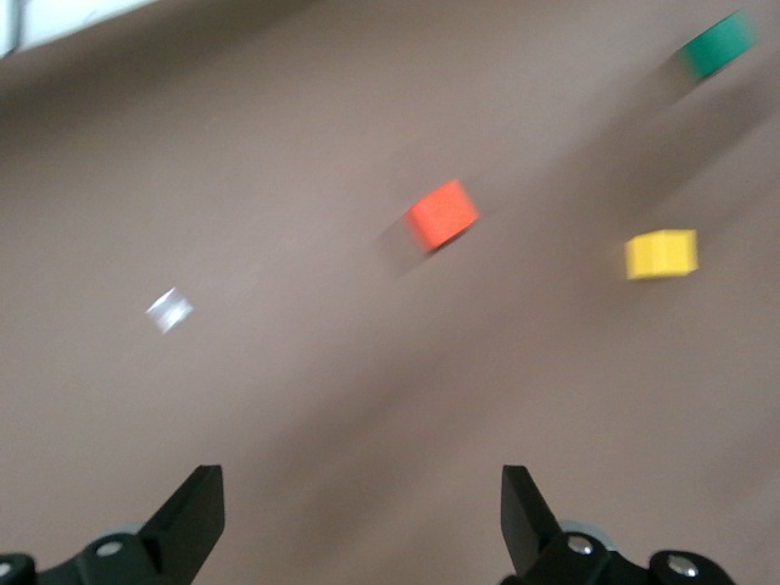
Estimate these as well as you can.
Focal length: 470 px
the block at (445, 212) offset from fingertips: Right: 6 centimetres, up: 12 centimetres, forward: 34 centimetres.
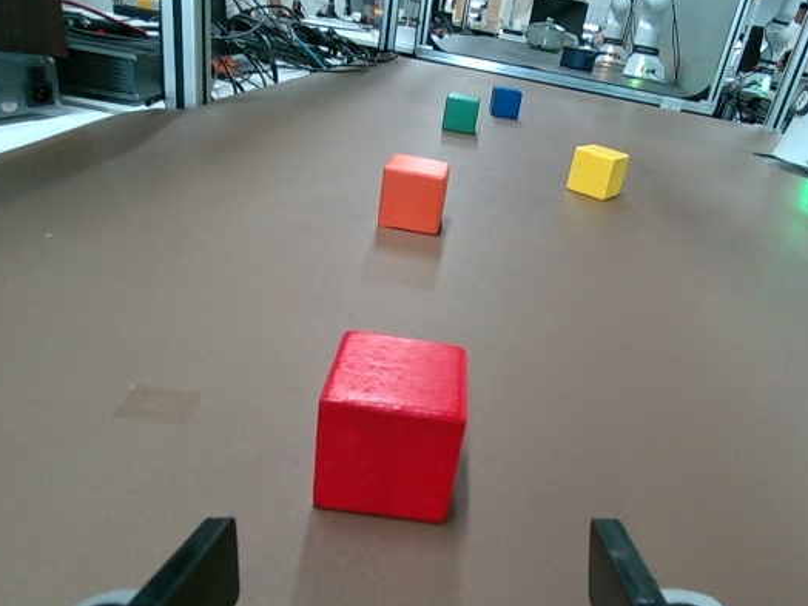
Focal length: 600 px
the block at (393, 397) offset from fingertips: Left: 1 centimetre, up: 3 centimetres, forward: 4 centimetres.
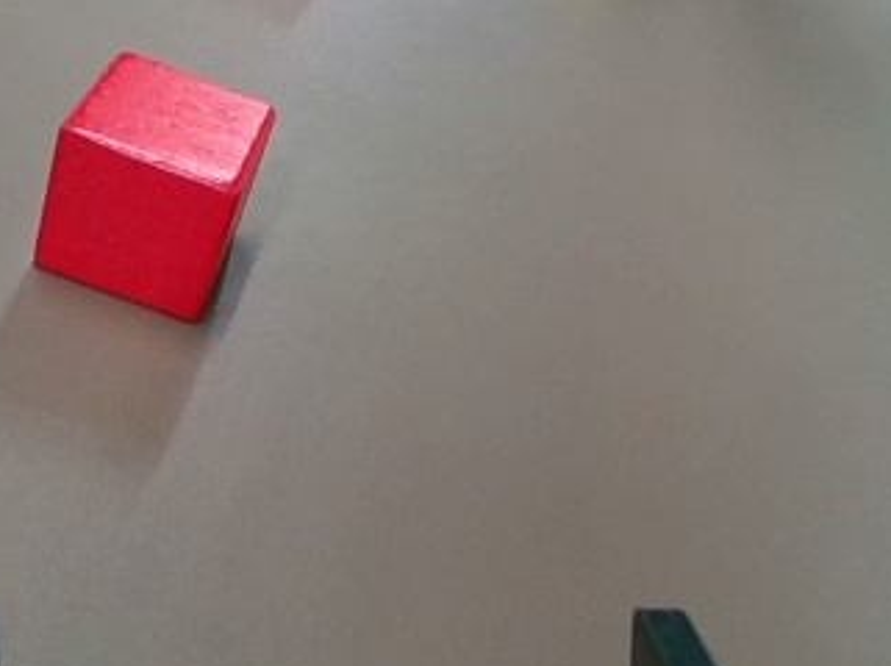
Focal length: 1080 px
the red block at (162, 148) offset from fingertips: Left: 5 centimetres, up: 7 centimetres, forward: 13 centimetres.
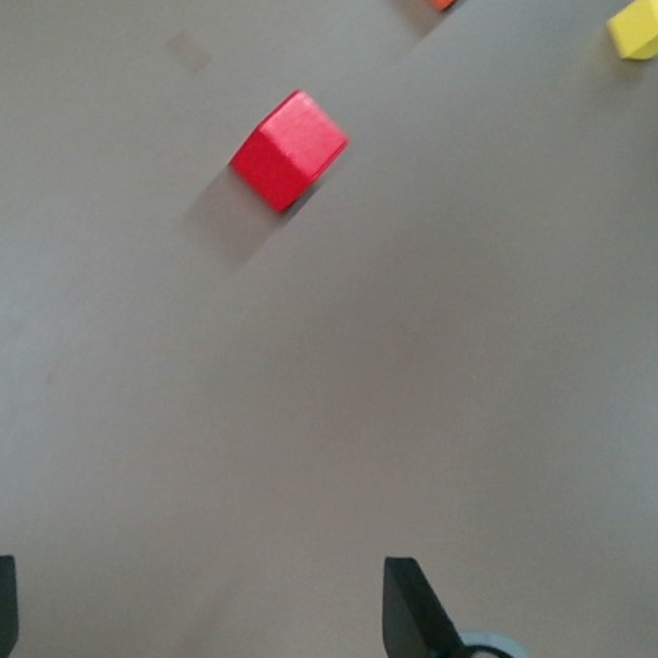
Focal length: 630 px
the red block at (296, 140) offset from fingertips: Right: 5 centimetres, up: 17 centimetres, forward: 25 centimetres.
